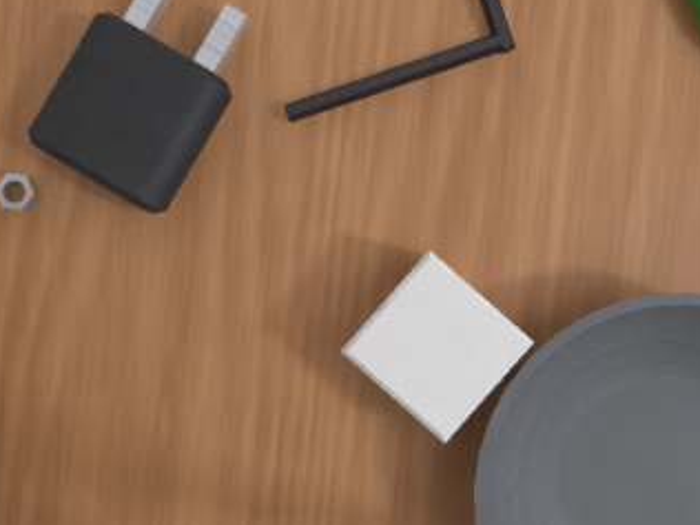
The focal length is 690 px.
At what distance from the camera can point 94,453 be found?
19.9 centimetres

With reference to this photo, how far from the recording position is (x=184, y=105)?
186mm

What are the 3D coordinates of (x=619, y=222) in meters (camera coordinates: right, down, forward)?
(0.076, -0.011, 0.191)

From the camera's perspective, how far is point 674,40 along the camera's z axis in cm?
19.1

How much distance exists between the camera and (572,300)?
19.1 cm

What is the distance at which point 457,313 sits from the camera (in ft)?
0.56

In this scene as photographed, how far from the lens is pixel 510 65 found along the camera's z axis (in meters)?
0.20

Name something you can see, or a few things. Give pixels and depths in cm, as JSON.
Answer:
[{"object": "block", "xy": [437, 346], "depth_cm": 17.1}, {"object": "bowl", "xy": [683, 492], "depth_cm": 18.2}, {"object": "plug", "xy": [138, 100], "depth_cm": 18.7}, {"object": "nut", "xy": [12, 184], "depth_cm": 20.2}, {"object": "hex key", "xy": [424, 65], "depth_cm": 19.2}]

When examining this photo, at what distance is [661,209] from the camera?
0.19 m

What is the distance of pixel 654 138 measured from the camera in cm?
19.1
